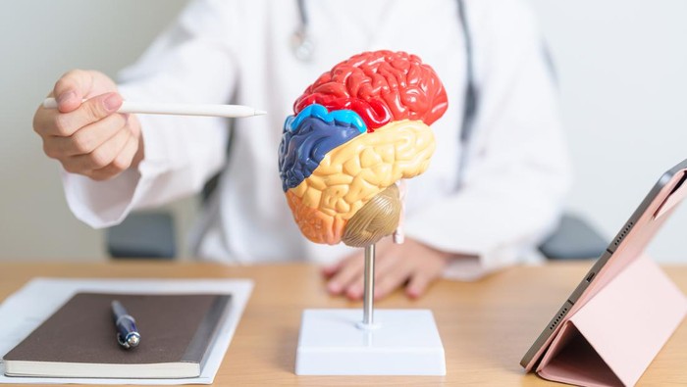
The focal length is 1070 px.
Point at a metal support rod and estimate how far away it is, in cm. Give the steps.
Position in the image: (369, 286)
Edges: (368, 325), (370, 245)
Apparent size = √((370 - 368)² + (325 - 245)²) = 80 px
Actual size ≈ 6.1 cm
Depth = focal length · actual size / apparent size = 1070 · 6.1 / 80 = 81.6 cm
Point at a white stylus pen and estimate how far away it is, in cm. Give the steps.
Position in the image: (177, 108)
Edges: (43, 104), (265, 112)
Apparent size = √((265 - 43)² + (112 - 104)²) = 222 px
Actual size ≈ 15.5 cm
Depth = focal length · actual size / apparent size = 1070 · 15.5 / 222 = 74.7 cm
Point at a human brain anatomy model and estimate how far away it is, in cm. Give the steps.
Position in the image: (359, 145)
Edges: (312, 239), (406, 53)
Apparent size = √((406 - 312)² + (239 - 53)²) = 208 px
Actual size ≈ 14.6 cm
Depth = focal length · actual size / apparent size = 1070 · 14.6 / 208 = 75.1 cm
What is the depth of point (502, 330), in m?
0.869
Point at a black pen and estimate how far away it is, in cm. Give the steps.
Position in the image: (125, 326)
Edges: (115, 300), (132, 347)
Apparent size = √((132 - 115)² + (347 - 300)²) = 50 px
Actual size ≈ 3.8 cm
Depth = focal length · actual size / apparent size = 1070 · 3.8 / 50 = 81.3 cm
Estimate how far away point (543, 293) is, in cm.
96.4
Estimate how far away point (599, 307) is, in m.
0.796
